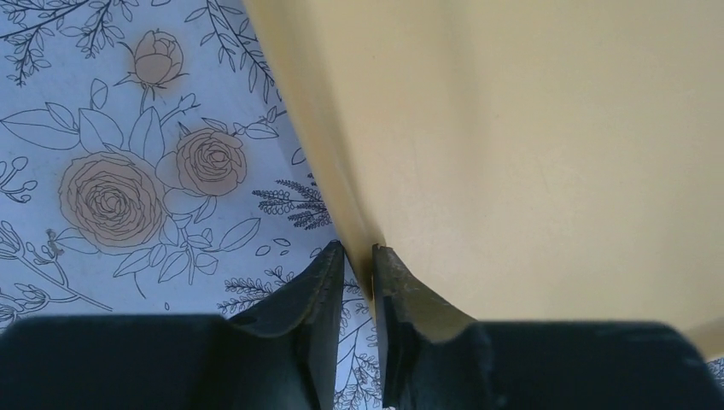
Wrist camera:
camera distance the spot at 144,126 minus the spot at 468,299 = -3.0 cm
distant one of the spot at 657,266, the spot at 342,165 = The spot at 657,266
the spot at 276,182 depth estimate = 14.4 cm
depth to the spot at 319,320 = 7.9 cm
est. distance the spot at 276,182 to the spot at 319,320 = 7.7 cm
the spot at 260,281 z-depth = 15.3 cm
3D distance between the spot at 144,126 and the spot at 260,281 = 7.4 cm
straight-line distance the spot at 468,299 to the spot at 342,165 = 8.2 cm
